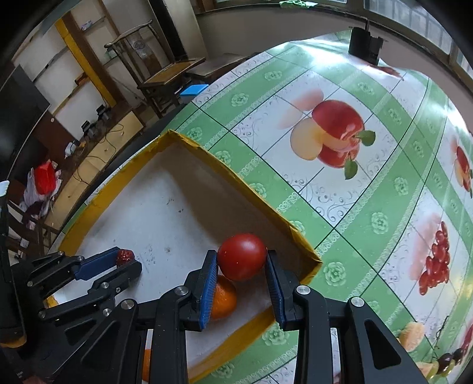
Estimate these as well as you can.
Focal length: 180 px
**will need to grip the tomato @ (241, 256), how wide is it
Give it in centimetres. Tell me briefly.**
Looks like 3.2 centimeters.

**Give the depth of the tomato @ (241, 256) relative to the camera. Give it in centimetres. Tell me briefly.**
Estimated at 10.8 centimeters.

